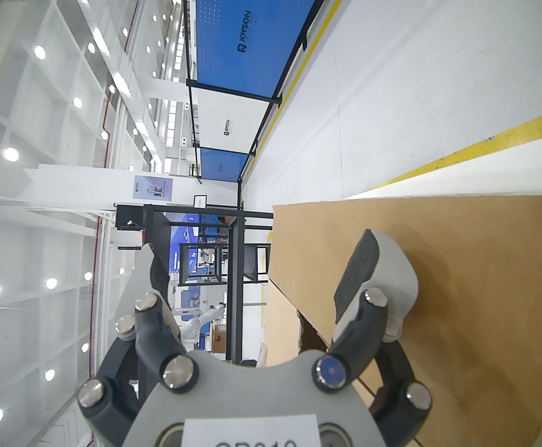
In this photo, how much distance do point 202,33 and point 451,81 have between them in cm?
211.1

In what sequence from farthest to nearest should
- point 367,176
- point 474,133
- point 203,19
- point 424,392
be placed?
point 203,19 > point 367,176 > point 474,133 > point 424,392

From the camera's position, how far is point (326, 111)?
62.44 inches

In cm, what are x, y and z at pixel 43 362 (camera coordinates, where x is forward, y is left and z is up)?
(333.2, 396.2, -243.3)

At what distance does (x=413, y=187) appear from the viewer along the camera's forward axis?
266mm

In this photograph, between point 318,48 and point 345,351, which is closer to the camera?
point 345,351

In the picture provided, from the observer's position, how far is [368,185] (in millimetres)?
1141

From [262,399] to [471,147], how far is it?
990mm

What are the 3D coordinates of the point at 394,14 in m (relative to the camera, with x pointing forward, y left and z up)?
(0.943, -0.675, 1.104)

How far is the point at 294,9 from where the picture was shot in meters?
1.629

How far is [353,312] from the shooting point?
0.230 ft

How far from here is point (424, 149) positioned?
0.829 m

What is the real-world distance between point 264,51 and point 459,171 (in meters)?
2.499

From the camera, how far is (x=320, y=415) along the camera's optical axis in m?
0.048

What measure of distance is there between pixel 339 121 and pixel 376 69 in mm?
380

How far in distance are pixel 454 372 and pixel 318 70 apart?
7.195ft

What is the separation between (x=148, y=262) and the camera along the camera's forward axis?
99mm

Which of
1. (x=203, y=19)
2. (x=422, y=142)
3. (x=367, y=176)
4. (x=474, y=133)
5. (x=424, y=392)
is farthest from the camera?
(x=203, y=19)

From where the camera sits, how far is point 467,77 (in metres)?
0.658

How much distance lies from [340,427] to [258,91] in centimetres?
295.4

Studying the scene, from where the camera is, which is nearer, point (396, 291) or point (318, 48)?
point (396, 291)

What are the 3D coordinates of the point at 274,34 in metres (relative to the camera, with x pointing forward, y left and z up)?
(1.847, -0.087, 1.829)

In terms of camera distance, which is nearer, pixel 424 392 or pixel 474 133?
pixel 424 392
